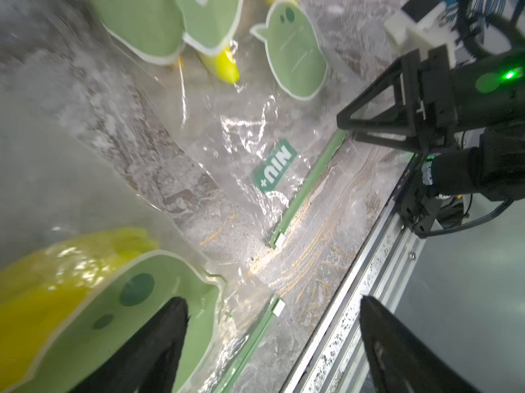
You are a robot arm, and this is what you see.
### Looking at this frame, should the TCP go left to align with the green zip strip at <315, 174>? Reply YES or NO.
NO

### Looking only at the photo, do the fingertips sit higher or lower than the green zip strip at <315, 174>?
In the photo, the fingertips appear lower than the green zip strip at <315, 174>.

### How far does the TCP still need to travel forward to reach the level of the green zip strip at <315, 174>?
Something like 0.190 meters.

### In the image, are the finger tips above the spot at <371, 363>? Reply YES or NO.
YES.

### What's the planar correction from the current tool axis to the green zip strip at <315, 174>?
It's 0.051 meters right and 0.024 meters down.

